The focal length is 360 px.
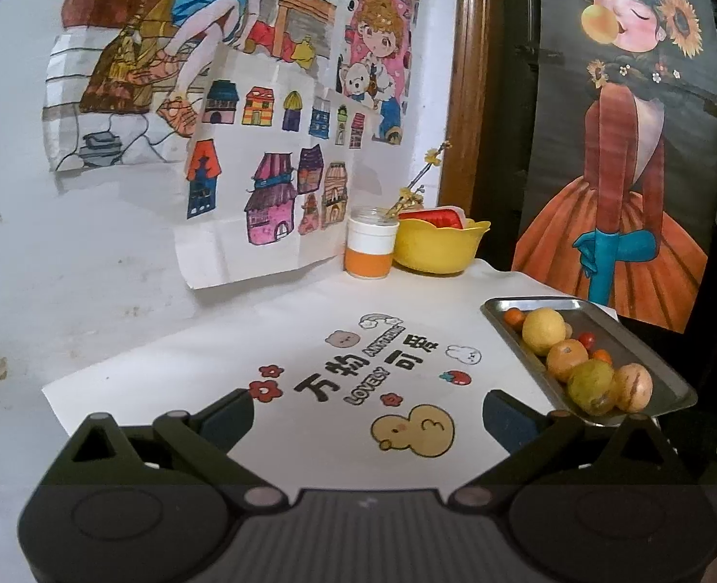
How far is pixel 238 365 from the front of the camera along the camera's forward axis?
0.30 metres

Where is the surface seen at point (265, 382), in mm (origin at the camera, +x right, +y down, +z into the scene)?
(-79, 76, 288)

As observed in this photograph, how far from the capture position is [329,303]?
1.521 feet

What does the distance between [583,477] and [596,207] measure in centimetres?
95.6

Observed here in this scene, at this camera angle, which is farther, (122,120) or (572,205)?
(572,205)

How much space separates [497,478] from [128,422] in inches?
9.87

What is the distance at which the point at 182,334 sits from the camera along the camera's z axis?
1.098 ft

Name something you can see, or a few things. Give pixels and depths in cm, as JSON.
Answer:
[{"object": "printed duck", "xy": [412, 428], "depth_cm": 25.2}, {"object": "tray", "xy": [656, 373], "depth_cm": 31.9}]

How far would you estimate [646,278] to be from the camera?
743mm

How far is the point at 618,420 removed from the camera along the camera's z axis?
240mm

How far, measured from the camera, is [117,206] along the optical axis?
253 millimetres

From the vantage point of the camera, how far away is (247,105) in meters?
0.34

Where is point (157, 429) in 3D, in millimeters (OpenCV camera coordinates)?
(-53, 36, 78)

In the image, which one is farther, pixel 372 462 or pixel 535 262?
pixel 535 262

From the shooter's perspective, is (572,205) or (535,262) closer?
(572,205)

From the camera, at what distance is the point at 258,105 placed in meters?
0.35

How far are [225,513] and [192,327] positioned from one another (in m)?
0.34

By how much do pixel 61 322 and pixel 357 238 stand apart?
430 mm
